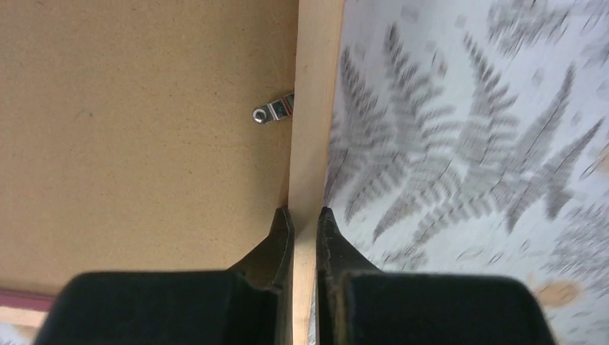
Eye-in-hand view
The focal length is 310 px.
Operator: How far off are the gripper fingertips from the small metal clip? I need it in meters. Answer in JSON.
Robot: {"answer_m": 0.051}
